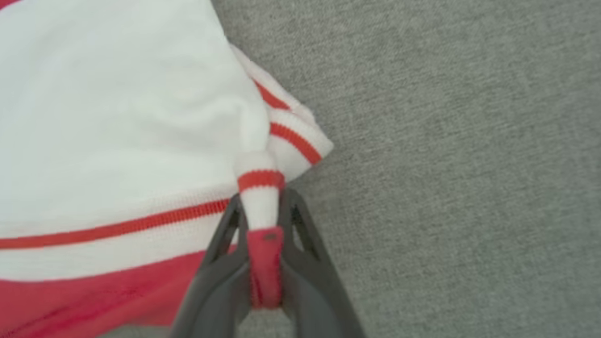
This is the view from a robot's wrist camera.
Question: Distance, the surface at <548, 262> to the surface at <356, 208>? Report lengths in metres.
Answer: approximately 0.058 metres

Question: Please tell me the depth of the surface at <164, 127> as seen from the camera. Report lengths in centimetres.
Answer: approximately 11.8 centimetres

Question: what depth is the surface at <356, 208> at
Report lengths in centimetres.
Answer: approximately 13.1 centimetres

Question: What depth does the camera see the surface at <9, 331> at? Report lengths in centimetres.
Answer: approximately 12.3 centimetres

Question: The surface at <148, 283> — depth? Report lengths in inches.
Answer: approximately 4.6 inches

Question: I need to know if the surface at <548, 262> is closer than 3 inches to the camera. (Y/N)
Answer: N

